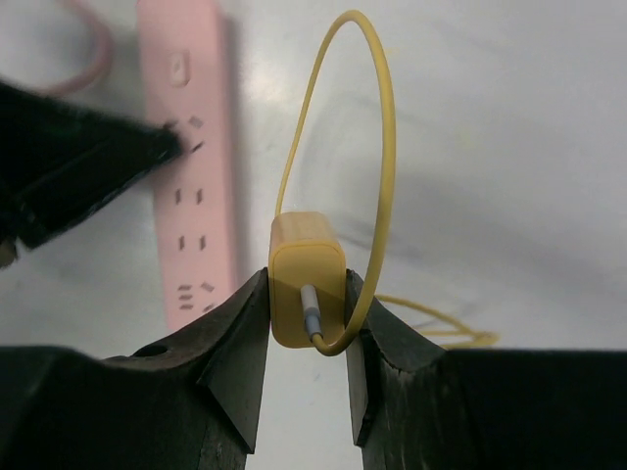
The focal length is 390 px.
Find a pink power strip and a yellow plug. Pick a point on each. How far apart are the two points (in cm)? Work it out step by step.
Pink power strip: at (181, 31), depth ~ 20.0 cm
Yellow plug: at (306, 250), depth ~ 13.3 cm
Offset across the image ~ 13.0 cm
Depth offset = 20.0 - 13.3 = 6.7 cm
Total distance = sqrt(offset across the image**2 + depth offset**2) = sqrt(13.0**2 + 6.7**2) = 14.6 cm
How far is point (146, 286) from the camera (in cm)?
26.7
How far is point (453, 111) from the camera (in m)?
0.235
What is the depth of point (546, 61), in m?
0.226
